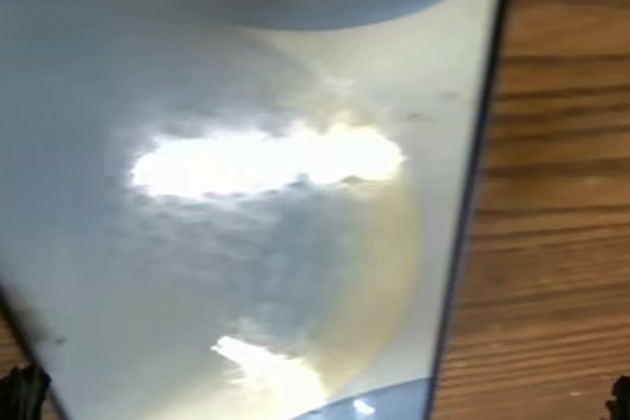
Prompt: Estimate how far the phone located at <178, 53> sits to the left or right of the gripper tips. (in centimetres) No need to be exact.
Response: left 2 centimetres

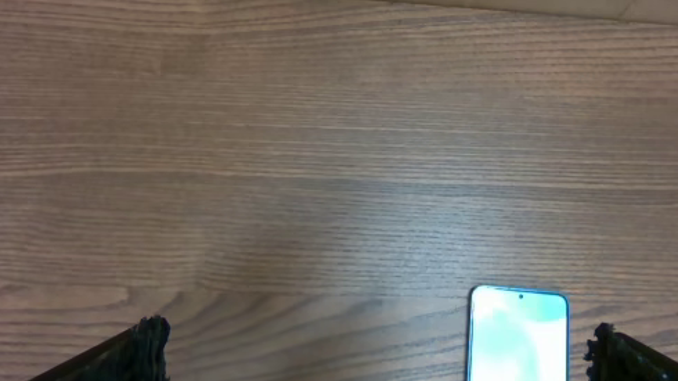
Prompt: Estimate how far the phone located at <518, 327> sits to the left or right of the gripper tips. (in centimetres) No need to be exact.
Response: right 10 centimetres

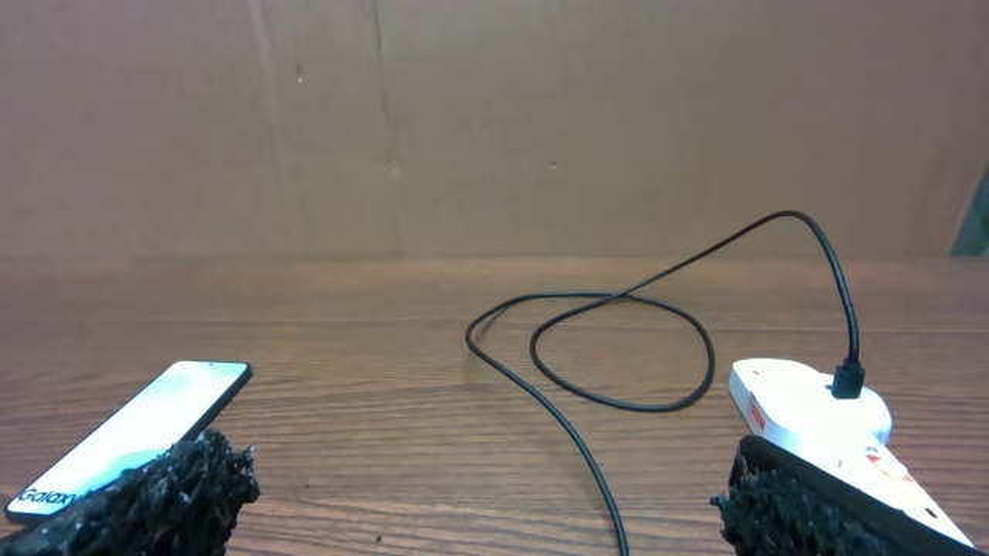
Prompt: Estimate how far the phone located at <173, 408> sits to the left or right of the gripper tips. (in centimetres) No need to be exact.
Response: left 25 centimetres

